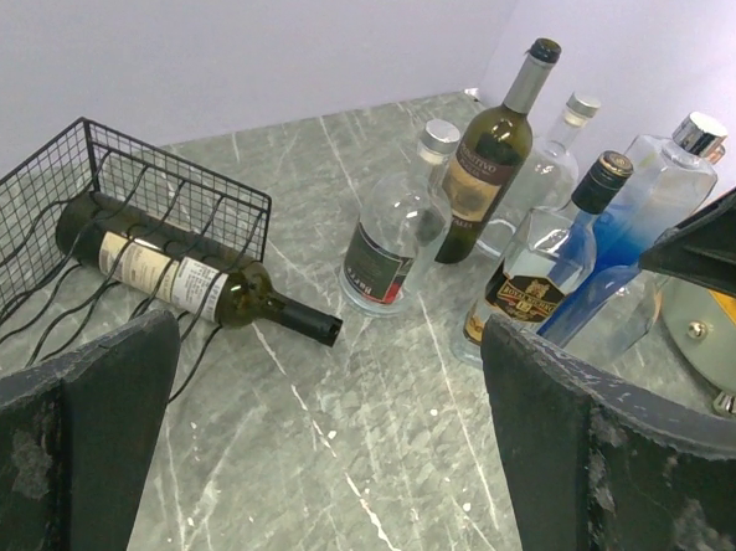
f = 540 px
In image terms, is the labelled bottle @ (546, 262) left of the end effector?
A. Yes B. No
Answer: B
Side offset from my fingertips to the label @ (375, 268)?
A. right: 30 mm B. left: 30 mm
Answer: A
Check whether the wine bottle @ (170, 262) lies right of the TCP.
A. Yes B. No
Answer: B
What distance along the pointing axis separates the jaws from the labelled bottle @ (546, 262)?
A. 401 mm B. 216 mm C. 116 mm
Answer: B
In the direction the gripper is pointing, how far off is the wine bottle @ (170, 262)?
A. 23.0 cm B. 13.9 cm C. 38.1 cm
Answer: A
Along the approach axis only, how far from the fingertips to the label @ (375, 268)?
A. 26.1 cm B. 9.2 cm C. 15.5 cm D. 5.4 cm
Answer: A
